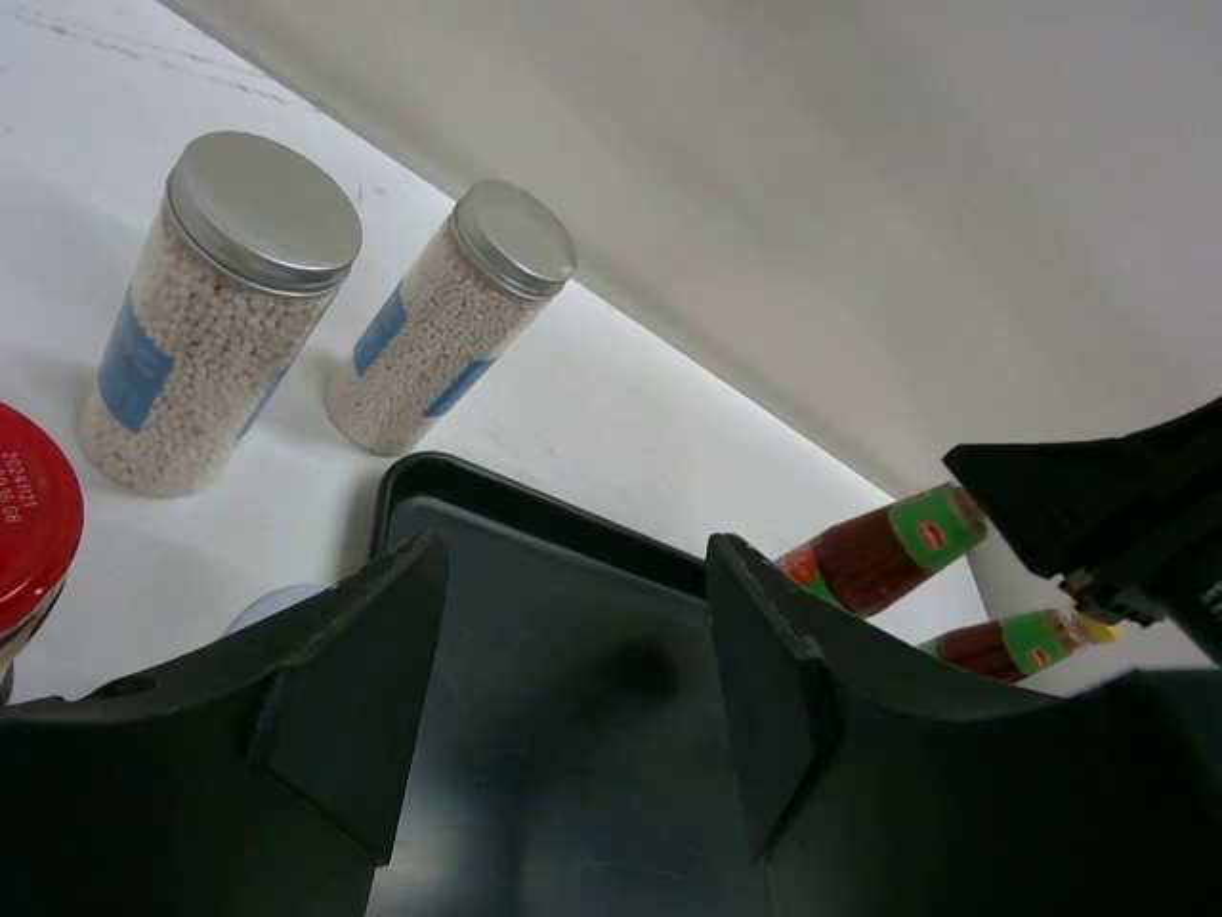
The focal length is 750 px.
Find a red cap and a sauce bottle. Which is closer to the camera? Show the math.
Red cap: pixel (41, 488), depth ≈ 16.3 cm
Sauce bottle: pixel (871, 558), depth ≈ 35.3 cm
Comparison: 16.3 < 35.3
Closer: red cap
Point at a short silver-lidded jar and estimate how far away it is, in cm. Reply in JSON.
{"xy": [252, 243], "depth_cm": 22.3}
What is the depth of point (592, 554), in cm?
47.0
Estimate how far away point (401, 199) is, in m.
0.53
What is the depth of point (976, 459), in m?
0.35
